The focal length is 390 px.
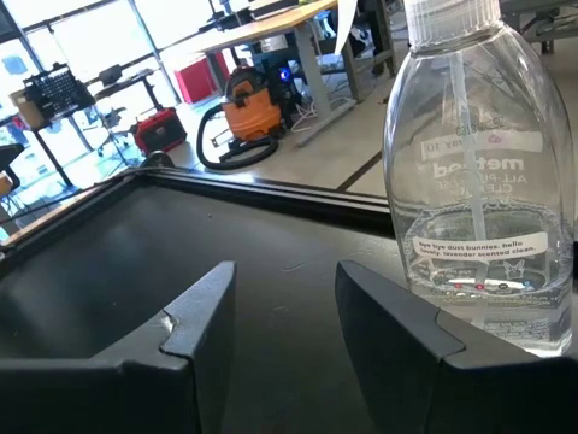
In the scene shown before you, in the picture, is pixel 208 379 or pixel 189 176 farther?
pixel 189 176

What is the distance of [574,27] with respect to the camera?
2334 mm

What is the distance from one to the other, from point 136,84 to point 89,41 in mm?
611

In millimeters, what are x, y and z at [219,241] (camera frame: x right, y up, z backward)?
(-86, -30, -479)

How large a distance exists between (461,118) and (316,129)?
3055 millimetres

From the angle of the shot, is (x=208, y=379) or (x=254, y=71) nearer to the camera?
(x=208, y=379)

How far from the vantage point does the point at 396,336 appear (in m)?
0.07

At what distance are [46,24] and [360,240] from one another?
438.1 cm

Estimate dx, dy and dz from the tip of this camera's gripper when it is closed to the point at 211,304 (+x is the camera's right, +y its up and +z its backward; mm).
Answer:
(-17, 1, 34)

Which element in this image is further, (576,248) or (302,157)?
(302,157)

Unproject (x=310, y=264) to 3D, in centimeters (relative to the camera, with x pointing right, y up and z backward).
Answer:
(2.0, -4.6, -38.4)

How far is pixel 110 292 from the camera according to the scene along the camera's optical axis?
0.46m

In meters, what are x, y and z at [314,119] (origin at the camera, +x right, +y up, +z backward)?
(0.219, 0.845, -3.450)

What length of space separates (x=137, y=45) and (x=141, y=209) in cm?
403.0

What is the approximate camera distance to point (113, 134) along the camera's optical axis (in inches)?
143.87

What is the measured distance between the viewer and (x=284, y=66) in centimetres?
347.3

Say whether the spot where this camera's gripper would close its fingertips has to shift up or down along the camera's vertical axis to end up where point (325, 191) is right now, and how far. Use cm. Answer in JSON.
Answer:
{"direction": "up", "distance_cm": 4.9}

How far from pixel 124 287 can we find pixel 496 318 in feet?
1.32

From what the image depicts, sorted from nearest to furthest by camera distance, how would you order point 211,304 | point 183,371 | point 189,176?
point 183,371, point 211,304, point 189,176

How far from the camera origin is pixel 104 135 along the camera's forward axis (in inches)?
147.14

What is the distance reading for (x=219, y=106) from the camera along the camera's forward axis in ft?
11.15

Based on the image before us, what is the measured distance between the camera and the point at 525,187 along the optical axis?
15.8 centimetres

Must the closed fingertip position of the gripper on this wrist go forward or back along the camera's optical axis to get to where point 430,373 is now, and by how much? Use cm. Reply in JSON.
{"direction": "back", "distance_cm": 4.6}

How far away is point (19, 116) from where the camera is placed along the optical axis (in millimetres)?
3456

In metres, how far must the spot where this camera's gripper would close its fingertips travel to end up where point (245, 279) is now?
0.29

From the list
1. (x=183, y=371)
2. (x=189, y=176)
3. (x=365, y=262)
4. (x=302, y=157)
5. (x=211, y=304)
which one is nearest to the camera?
(x=183, y=371)

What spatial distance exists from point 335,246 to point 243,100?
3112 mm
